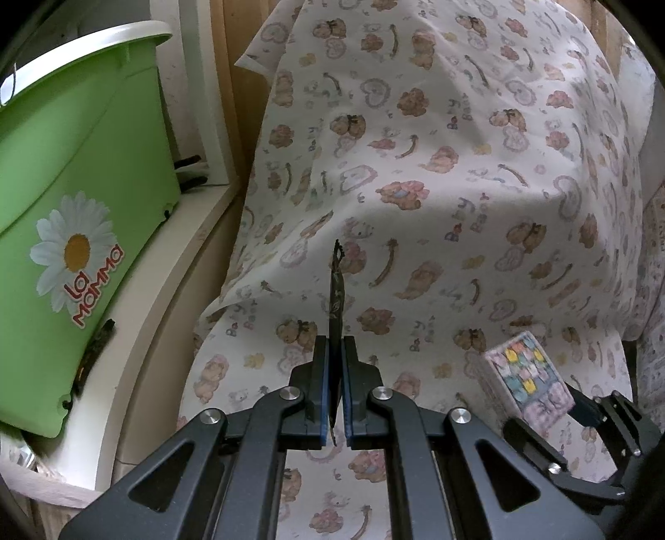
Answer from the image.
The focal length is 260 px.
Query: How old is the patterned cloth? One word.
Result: Unknown
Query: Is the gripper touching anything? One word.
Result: Yes
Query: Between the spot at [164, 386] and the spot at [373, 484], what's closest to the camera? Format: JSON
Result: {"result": "spot at [373, 484]"}
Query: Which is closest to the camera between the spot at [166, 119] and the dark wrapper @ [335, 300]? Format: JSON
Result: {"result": "dark wrapper @ [335, 300]"}
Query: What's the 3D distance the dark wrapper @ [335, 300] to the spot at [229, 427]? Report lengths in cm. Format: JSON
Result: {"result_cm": 7.0}
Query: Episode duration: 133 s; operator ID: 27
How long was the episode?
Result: The episode lasted 133 seconds.
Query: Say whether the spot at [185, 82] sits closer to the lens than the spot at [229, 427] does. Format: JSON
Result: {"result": false}
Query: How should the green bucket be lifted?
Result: Keep upright, supporting it from below
